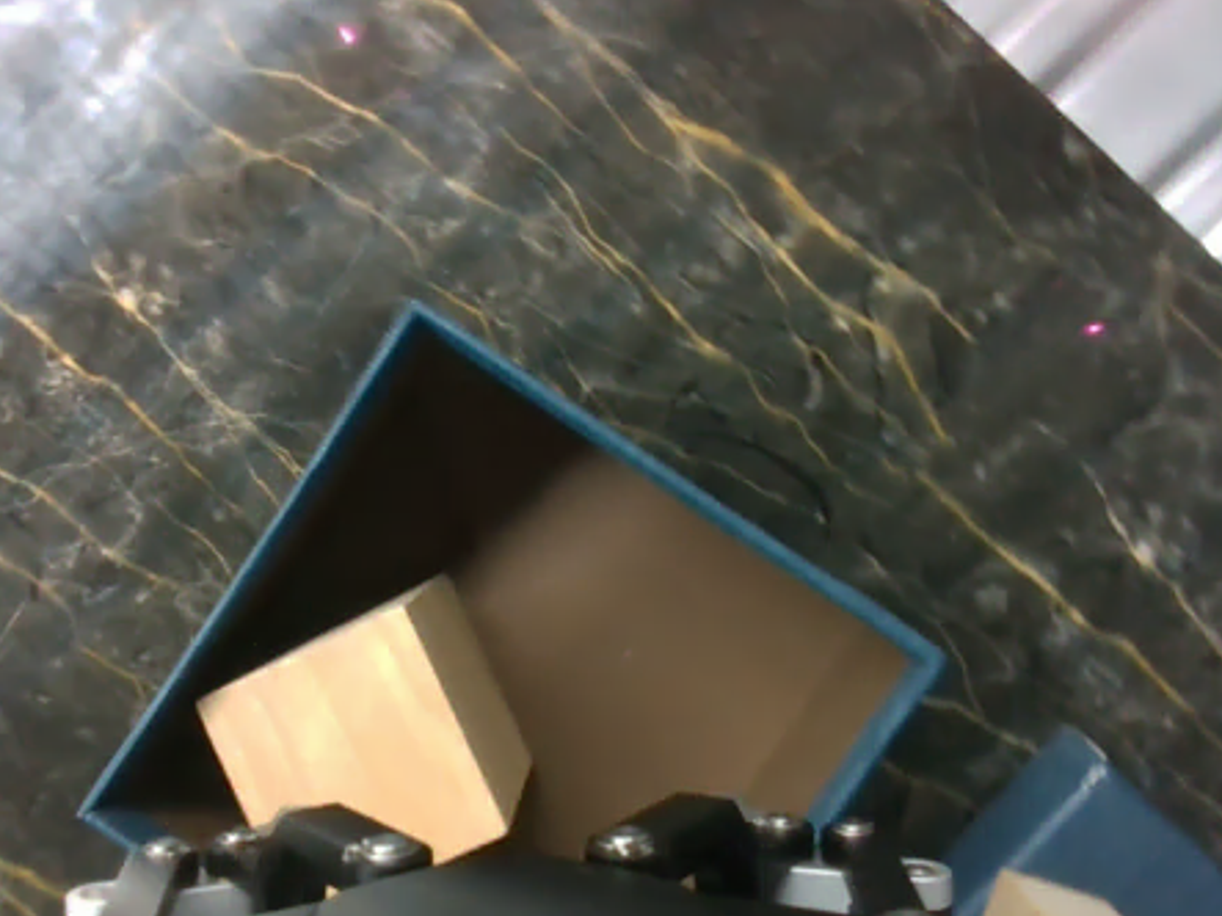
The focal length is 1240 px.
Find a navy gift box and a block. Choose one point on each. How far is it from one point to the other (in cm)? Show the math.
Navy gift box: pixel (456, 442), depth: about 35.1 cm
Block: pixel (365, 727), depth: about 29.9 cm
Gap in the image plane: about 7.2 cm
Depth gap = 35.1 - 29.9 = 5.2 cm
Total distance = sqrt(gap in the image plane^2 + depth gap^2) = sqrt(7.2^2 + 5.2^2) = 8.9 cm
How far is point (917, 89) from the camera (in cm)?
34.4
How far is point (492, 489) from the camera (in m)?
0.35
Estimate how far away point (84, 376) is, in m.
0.36
